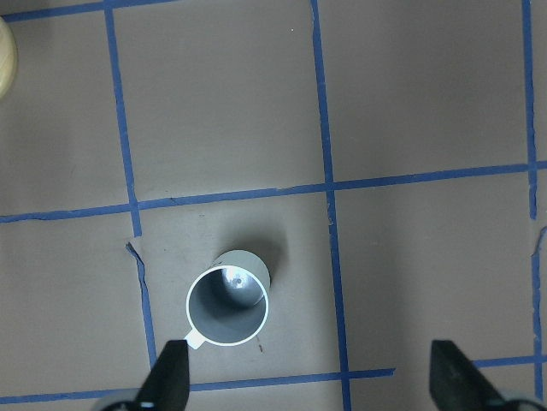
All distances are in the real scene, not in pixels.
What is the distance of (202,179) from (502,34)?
1.277 feet

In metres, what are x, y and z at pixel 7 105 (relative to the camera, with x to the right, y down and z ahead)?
(-0.326, -0.123, 0.479)

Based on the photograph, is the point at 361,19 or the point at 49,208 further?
the point at 49,208

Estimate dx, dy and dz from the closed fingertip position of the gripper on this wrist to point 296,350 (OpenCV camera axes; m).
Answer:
(0.013, 0.123, 0.339)

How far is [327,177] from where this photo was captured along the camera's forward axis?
1.565 feet

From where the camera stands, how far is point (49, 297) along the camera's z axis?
50.1 centimetres

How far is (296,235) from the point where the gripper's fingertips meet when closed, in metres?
0.33

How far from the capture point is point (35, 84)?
47.6 cm

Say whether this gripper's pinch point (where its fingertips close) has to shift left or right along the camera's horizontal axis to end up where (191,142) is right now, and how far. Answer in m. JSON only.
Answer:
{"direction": "left", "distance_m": 0.113}

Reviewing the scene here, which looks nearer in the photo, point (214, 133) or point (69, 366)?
point (214, 133)

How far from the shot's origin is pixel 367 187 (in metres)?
0.48

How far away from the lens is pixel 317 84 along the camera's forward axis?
18.38 inches

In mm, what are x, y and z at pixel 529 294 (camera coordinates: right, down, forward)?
(310, 106, 483)

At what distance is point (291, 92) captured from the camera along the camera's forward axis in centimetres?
46.9

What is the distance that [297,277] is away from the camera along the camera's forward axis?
49.0cm

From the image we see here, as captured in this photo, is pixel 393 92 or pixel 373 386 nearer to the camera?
pixel 393 92

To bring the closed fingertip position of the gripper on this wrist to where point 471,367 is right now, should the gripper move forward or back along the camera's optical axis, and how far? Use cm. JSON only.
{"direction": "back", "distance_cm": 3.7}

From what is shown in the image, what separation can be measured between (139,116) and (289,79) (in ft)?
0.60

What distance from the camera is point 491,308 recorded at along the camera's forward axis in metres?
0.49

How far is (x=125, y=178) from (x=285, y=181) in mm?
195

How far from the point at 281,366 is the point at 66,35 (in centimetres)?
48.1

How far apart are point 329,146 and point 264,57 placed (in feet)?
0.42

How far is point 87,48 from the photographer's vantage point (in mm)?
470

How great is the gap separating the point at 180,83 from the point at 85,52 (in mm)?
120

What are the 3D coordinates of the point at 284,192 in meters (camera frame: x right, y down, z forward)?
(0.010, -0.018, 0.480)
